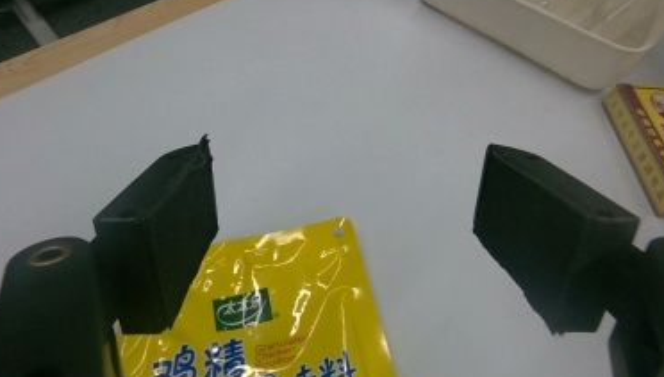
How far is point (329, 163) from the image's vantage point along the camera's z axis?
11.54 inches

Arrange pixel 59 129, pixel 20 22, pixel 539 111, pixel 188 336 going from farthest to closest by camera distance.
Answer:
pixel 20 22 → pixel 539 111 → pixel 59 129 → pixel 188 336

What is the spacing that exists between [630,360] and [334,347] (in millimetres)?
165

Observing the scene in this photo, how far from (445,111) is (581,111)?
12.4 centimetres

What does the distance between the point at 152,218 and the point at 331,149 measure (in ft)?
0.776

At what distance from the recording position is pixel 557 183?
0.275 ft

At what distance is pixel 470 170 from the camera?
0.299m

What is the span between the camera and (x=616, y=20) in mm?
333

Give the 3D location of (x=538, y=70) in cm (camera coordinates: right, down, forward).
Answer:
(19.8, -11.3, 37.5)

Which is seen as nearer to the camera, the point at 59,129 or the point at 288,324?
the point at 288,324

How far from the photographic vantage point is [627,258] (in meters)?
0.073

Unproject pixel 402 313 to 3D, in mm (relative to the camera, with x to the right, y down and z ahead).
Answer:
(42, 75, 233)

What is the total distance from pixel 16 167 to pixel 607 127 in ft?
1.544

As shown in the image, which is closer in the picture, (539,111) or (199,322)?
(199,322)

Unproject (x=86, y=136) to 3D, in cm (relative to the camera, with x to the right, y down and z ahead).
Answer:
(-18.9, -4.0, 29.2)

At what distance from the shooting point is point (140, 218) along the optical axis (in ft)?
0.224

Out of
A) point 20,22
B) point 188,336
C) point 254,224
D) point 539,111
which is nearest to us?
point 188,336

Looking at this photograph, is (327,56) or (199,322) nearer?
(199,322)

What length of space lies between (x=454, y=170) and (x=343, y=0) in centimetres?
24.3

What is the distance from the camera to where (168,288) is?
0.076m

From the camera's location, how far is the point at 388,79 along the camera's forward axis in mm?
353

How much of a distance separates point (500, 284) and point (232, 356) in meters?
0.168

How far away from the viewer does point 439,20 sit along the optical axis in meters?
0.413
